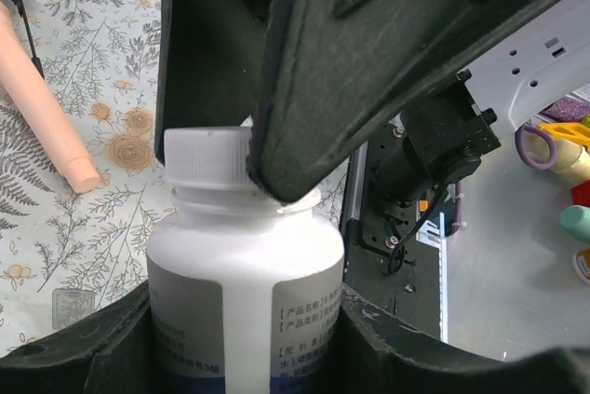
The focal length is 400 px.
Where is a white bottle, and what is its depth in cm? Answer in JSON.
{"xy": [245, 253], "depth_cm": 8.2}
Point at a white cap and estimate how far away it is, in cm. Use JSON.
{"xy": [207, 151], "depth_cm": 8.1}
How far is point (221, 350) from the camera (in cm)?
8.7
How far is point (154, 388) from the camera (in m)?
0.112
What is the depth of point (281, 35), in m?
0.066
